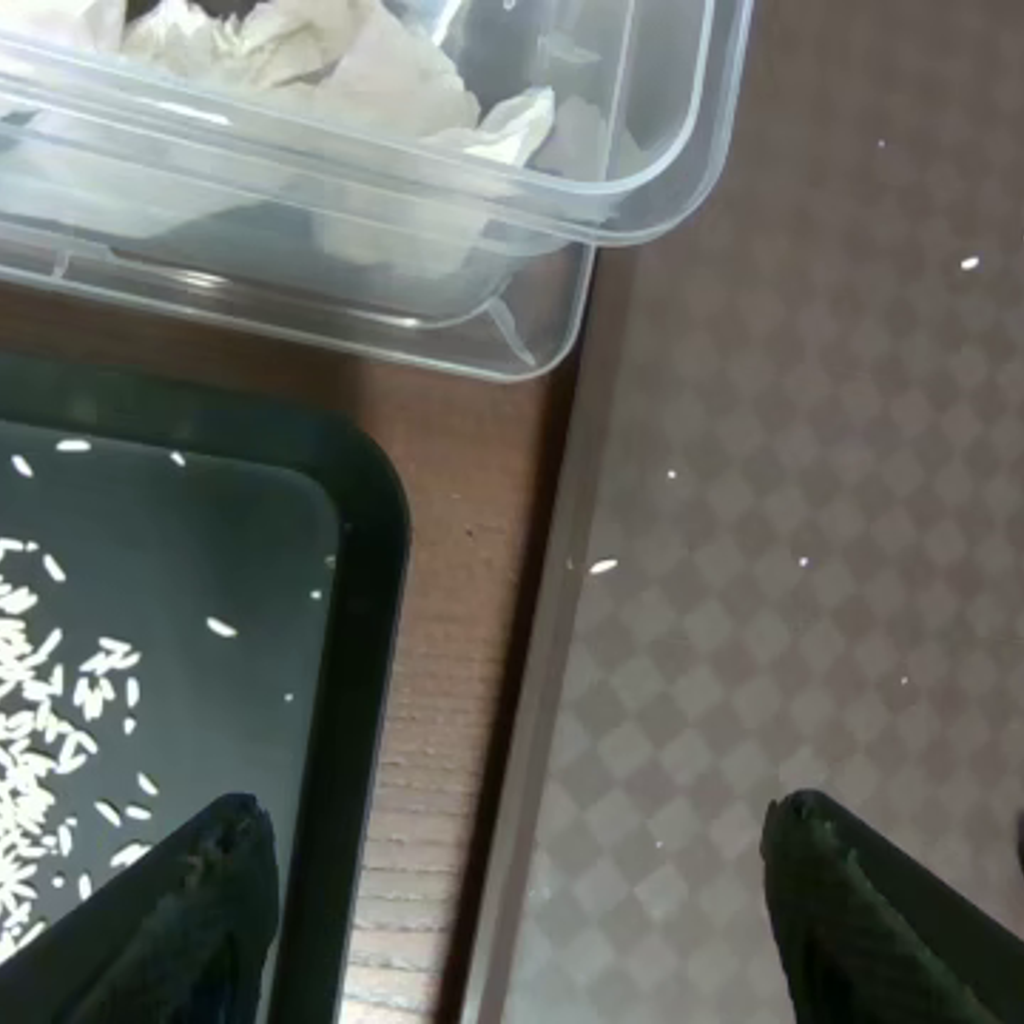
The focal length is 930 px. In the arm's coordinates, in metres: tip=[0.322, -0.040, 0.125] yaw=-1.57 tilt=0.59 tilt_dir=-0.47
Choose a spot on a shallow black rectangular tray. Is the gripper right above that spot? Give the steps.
Shallow black rectangular tray: pixel (251, 536)
Where the gripper would land: (354, 690)
Gap right in the image: about -0.024 m
Gap up in the image: about 0.035 m
Image right, in the arm's axes = (cos(yaw), sin(yaw)) = (cos(-1.57), sin(-1.57)) = (0.001, -1.000)
Image up, in the arm's axes = (-sin(yaw), cos(yaw)) = (1.000, 0.001)
Move = gap right * image right + gap up * image up = -0.024 * (0.001, -1.000) + 0.035 * (1.000, 0.001) = (0.035, 0.024) m
New position = tip + move = (0.322, -0.040) + (0.035, 0.024) = (0.357, -0.016) m
Length of the move = sqrt(0.035^2 + 0.024^2) = 0.042 m
Lined up (within 0.02 m)? 0.042 >= 0.02, so no
